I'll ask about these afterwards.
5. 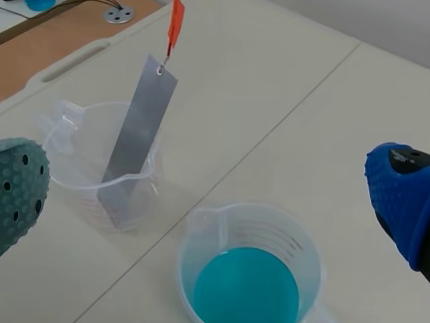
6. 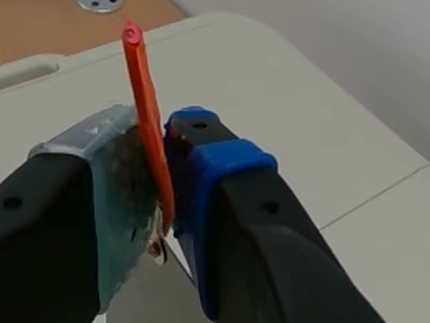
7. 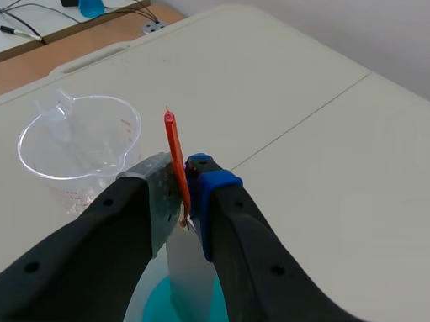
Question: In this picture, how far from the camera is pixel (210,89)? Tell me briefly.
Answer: Depth: 42.5 cm.

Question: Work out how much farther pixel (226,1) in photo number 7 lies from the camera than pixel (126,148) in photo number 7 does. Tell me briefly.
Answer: Around 48.9 cm deeper.

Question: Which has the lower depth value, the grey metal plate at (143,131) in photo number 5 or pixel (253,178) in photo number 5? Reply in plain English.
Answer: Going with the grey metal plate at (143,131) in photo number 5.

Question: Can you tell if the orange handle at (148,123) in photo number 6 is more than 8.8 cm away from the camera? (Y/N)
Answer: Y

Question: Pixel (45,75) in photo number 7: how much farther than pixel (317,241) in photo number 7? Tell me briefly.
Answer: 48.6 cm farther.

